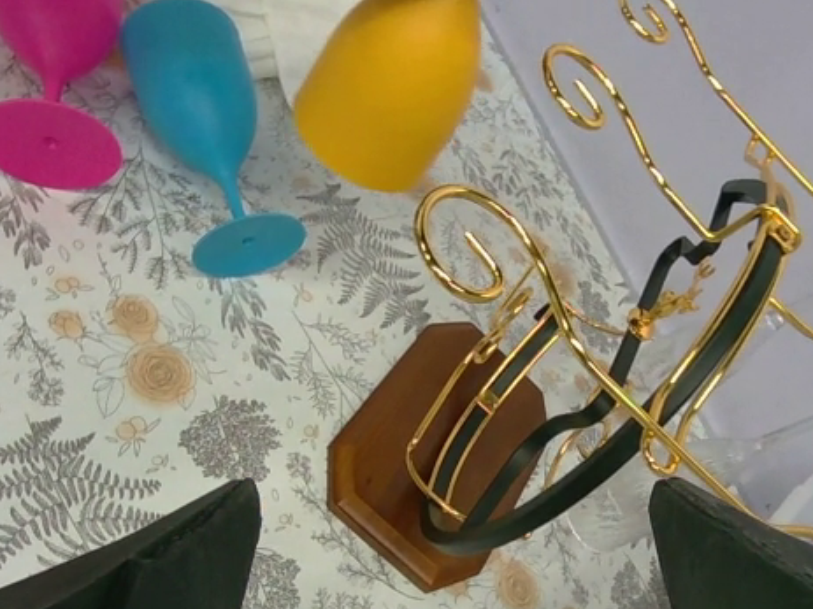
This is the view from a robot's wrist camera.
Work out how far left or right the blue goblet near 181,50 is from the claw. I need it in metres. Left by 0.180 m.
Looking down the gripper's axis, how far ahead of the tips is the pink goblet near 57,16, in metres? About 0.356 m.
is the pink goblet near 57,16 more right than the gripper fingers No.
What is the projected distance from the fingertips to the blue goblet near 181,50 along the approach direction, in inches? About 14.7 in.
